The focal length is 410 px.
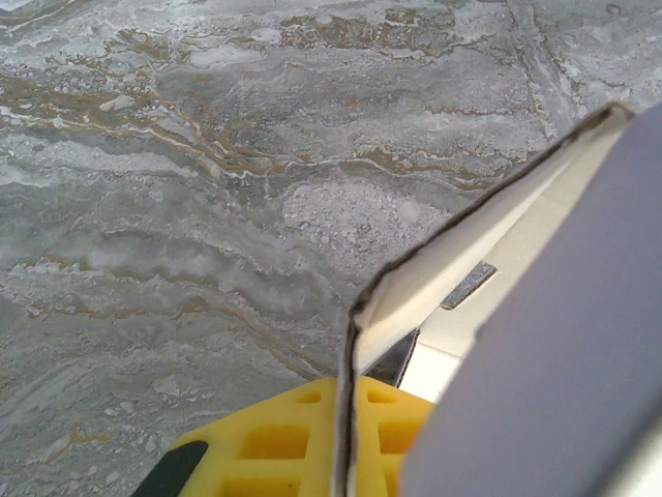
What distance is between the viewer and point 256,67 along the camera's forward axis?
0.749ft

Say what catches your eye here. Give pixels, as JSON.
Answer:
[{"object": "paper box", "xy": [560, 343]}]

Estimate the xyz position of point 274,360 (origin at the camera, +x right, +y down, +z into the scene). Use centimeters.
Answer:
(-2.6, 4.7, 17.1)

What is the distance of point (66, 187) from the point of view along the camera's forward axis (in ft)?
0.60

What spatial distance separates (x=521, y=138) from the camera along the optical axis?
0.24 metres

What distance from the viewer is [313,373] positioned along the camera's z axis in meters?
0.17

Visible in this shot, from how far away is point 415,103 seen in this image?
23.8cm

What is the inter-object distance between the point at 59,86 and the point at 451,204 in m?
0.21

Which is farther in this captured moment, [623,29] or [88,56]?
[623,29]

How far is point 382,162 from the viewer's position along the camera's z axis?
21.8 centimetres

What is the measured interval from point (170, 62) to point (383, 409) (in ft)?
0.72

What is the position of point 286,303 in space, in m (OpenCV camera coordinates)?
(-0.022, 0.024, 0.181)

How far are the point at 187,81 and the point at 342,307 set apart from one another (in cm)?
14.7

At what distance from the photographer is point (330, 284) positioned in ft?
0.62

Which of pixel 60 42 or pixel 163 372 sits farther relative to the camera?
pixel 60 42

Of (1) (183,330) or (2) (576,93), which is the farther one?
(2) (576,93)

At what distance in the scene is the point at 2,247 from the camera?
6.68 inches

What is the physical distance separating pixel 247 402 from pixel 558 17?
1.081 feet
